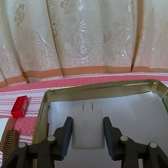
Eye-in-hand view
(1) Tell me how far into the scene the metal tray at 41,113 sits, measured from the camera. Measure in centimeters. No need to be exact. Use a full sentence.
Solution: The metal tray at 41,113 appears at a camera distance of 15 centimeters.
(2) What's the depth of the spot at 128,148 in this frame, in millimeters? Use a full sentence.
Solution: The camera is separated from the spot at 128,148 by 60 millimeters.
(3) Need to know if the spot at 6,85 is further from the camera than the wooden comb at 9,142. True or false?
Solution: True.
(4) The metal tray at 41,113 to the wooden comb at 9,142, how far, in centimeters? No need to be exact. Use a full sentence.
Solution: The distance of the metal tray at 41,113 from the wooden comb at 9,142 is about 10 centimeters.
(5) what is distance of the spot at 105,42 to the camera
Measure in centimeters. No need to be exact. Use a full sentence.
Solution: The distance between the lens and the spot at 105,42 is 32 centimeters.
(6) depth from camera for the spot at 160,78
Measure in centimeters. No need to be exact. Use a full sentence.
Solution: Along the camera's viewing axis, the spot at 160,78 is 35 centimeters out.
